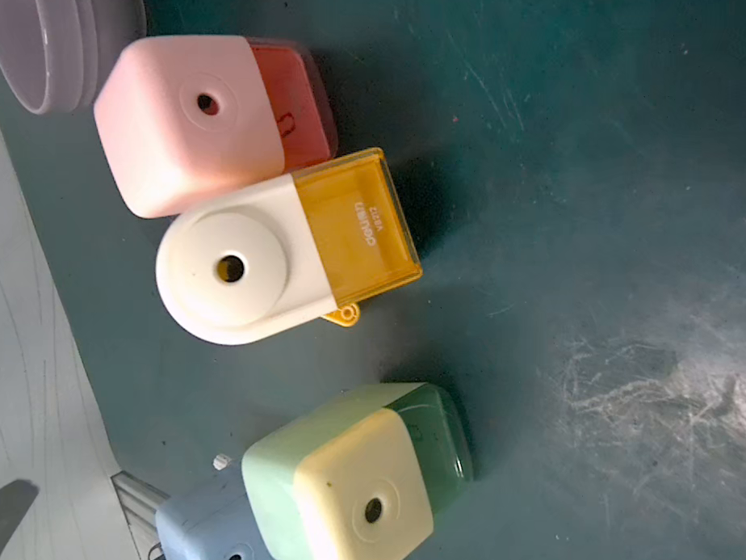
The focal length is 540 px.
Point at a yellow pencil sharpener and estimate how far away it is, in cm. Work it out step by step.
Pixel: (278, 254)
Edges: (162, 300), (405, 221)
Size in pixels = √((405 − 162)² + (300 − 221)²) = 256 px
True size ≈ 8.4 cm
Depth = focal length × true size / size in pixels = 540 × 8.4 / 256 = 17.7 cm
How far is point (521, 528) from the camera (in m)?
0.245
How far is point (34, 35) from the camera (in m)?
0.340
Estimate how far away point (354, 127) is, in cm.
24.7
